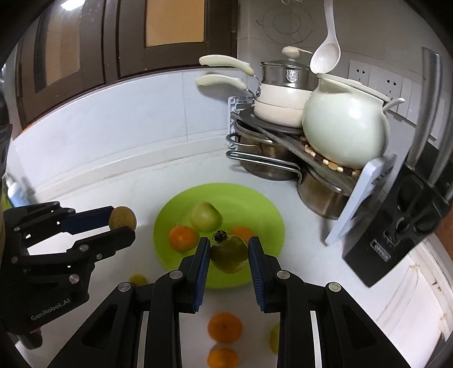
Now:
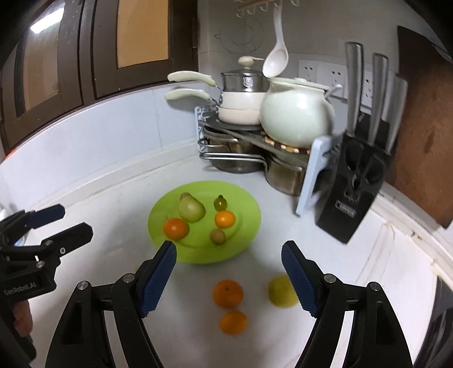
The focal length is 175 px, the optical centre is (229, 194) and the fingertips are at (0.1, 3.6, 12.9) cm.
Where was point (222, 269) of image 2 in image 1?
[225, 299]
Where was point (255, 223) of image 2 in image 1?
[275, 245]
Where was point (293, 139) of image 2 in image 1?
[338, 154]
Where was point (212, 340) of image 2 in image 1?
out of view
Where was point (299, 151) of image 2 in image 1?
[343, 170]
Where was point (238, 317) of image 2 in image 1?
[229, 358]
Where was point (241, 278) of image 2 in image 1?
[244, 314]
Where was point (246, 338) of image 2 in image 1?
out of view
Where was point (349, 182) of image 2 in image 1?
[393, 222]
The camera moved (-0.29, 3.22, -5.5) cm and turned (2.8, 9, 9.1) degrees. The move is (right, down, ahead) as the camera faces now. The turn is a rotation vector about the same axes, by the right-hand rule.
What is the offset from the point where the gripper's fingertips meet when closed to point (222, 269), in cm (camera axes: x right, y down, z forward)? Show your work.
Match in image 1: (225, 299)
Lens distortion: too large to triangulate
Estimated depth ≈ 25.7 cm
Right of the camera ≈ -1.0 cm
Down from the camera ≈ 11.9 cm
From the fingertips = (right, down, depth) − fingertips = (-1.0, 11.9, 25.7) − (0.1, 3.6, 12.9) = (-1.1, 8.3, 12.8) cm
Is that point where the fingertips would close? no
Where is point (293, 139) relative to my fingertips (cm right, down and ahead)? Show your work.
Match in image 1: (338, 154)
Lens distortion: too large to triangulate
Estimated depth ≈ 28.7 cm
Right of the camera ≈ 11.6 cm
Down from the camera ≈ -9.9 cm
From the fingertips = (right, down, depth) − fingertips = (11.6, -9.9, 28.7) − (0.1, 3.6, 12.9) = (11.5, -13.5, 15.8) cm
Is that point where the fingertips would close? no
